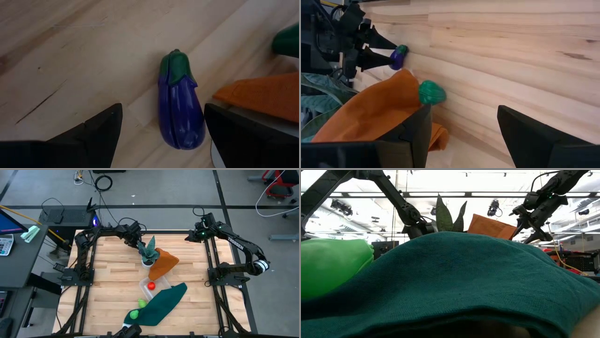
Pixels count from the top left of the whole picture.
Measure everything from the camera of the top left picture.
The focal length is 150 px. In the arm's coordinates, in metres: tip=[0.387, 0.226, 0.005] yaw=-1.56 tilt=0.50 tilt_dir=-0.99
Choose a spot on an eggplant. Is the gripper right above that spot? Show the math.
Eggplant: at (180, 102)
Going straight down, the gripper lands at: (164, 111)
Error right in the image ≈ 0.001 m
Error up in the image ≈ 0.010 m
Image right, in the arm's axes = (cos(yaw), sin(yaw)) = (cos(-1.56), sin(-1.56)) = (0.011, -1.000)
Image up, in the arm's axes = (-sin(yaw), cos(yaw)) = (1.000, 0.011)
Move = error right · image right + error up · image up = 0.001 · (0.011, -1.000) + 0.010 · (1.000, 0.011) = (0.010, -0.001) m
Target = tip + move = (0.387, 0.226) + (0.010, -0.001) = (0.397, 0.225) m
Length of the move = √(0.010² + (-0.001)²) = 0.010 m
Lined up (within 0.02 m)? 0.010 < 0.02, so yes
